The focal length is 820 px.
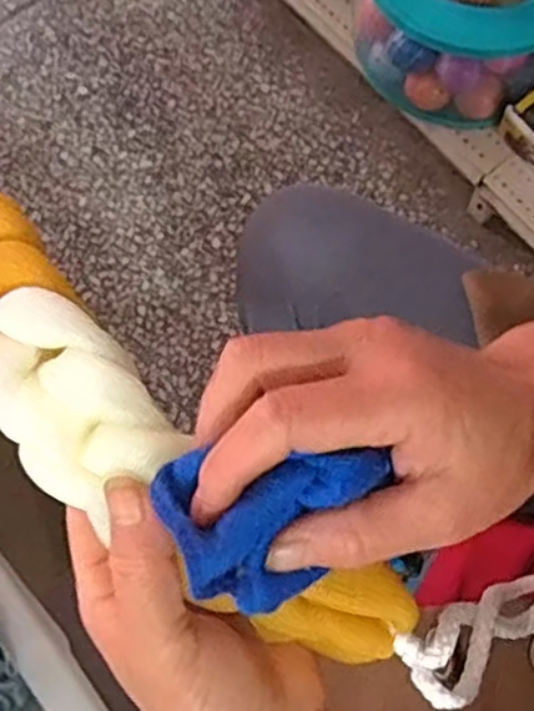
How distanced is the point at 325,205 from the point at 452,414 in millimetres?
395

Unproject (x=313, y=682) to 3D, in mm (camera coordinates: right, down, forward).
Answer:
(19, 126, 316)

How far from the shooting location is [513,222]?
1.061 metres

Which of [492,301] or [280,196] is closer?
[492,301]

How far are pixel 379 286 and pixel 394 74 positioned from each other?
57.4 cm

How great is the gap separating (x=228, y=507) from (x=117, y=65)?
1.188 metres

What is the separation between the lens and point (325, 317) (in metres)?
0.601

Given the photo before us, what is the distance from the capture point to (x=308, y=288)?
0.602 metres

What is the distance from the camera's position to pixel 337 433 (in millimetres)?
247

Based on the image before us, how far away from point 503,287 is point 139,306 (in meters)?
0.716

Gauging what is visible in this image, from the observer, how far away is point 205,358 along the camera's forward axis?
114.4cm

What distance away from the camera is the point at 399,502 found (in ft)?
0.854

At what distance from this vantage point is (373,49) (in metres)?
1.063

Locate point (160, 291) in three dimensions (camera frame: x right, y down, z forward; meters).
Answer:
(-0.149, -0.092, 1.180)

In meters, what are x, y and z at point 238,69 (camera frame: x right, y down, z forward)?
(-0.041, -0.447, 1.290)

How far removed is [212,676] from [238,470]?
0.262 feet

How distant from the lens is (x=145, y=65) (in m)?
1.303

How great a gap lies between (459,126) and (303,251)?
561 mm

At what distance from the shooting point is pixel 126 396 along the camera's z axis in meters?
0.289
